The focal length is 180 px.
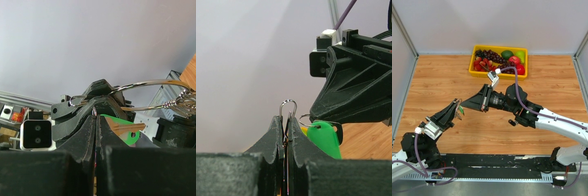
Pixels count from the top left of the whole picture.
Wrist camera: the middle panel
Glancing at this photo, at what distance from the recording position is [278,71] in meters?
0.832

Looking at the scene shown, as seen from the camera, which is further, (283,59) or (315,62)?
(283,59)

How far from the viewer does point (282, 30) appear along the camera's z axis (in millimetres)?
825

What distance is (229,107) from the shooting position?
0.722 metres

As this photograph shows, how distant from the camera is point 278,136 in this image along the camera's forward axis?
9.8 cm

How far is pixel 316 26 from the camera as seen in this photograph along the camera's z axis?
0.933 metres

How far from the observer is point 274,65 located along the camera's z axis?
819 millimetres

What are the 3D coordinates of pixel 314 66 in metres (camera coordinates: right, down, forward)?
(0.032, -0.050, 0.276)

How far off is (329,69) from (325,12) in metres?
0.852

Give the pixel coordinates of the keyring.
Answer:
[288, 106]

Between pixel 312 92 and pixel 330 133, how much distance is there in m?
0.819

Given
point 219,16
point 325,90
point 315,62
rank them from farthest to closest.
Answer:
1. point 219,16
2. point 315,62
3. point 325,90

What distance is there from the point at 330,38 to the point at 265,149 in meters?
0.226

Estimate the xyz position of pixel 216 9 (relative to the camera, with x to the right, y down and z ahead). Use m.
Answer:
(-0.301, -0.341, 0.669)

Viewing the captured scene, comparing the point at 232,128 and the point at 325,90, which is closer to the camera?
the point at 325,90

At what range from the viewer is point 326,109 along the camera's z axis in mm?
142

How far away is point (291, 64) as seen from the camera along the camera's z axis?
0.868 meters

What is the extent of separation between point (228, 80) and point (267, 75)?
0.174m
